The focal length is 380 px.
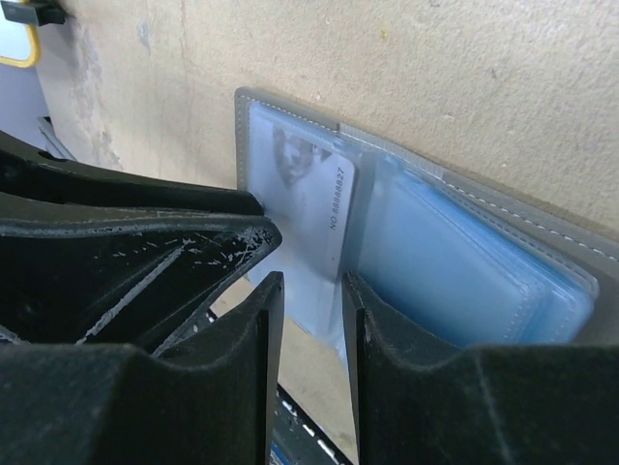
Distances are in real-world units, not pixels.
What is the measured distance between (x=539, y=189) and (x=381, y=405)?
2.62 inches

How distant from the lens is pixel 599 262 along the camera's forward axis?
0.291 feet

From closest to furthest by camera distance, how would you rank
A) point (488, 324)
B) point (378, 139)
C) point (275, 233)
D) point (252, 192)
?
1. point (488, 324)
2. point (378, 139)
3. point (275, 233)
4. point (252, 192)

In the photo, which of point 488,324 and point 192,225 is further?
point 192,225

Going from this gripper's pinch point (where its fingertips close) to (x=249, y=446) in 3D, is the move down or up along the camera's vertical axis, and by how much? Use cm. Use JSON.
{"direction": "down", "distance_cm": 2.6}

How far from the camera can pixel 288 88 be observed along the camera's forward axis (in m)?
0.147

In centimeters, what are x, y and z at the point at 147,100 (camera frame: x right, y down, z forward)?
(-11.1, -9.0, 24.8)

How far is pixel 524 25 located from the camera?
0.276ft

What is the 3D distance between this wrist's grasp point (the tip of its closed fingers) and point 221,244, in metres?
0.038

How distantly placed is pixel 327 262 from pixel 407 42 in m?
0.082

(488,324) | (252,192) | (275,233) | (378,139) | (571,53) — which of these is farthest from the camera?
(252,192)

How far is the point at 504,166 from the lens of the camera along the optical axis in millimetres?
97

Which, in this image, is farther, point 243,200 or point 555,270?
point 243,200

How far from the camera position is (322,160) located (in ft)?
0.441

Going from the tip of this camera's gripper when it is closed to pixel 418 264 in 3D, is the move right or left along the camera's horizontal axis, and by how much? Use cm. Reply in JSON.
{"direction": "right", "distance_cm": 3.3}

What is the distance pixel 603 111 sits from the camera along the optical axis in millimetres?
79

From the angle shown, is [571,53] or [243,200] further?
[243,200]

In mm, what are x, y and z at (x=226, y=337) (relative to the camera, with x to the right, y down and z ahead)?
(-19, 22, 83)

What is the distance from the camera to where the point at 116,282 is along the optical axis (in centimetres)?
12.4

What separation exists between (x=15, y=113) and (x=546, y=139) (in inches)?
25.21

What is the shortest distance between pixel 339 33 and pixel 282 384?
0.665ft

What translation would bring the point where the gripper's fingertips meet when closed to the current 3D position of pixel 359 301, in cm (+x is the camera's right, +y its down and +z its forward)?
(1.4, 0.2, -4.1)

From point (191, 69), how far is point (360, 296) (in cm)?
15.4

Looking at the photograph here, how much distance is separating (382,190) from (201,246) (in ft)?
0.212

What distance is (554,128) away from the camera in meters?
0.086

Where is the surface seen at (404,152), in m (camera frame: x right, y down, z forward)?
(0.027, -0.026, 0.118)

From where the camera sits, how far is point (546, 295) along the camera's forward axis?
0.088 m
